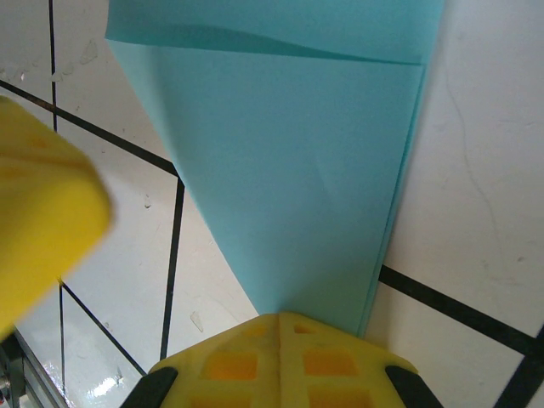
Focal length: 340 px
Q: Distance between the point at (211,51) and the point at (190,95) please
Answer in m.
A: Around 0.014 m.
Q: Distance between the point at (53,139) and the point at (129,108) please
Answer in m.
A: Around 0.055 m.
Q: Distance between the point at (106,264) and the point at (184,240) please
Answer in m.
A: Around 0.064 m.
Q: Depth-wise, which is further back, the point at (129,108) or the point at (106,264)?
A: The point at (106,264).
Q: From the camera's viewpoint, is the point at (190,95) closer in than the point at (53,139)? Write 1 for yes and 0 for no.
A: 0
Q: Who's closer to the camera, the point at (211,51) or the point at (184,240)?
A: The point at (211,51).
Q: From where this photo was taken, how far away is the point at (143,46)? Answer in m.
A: Around 0.110 m.
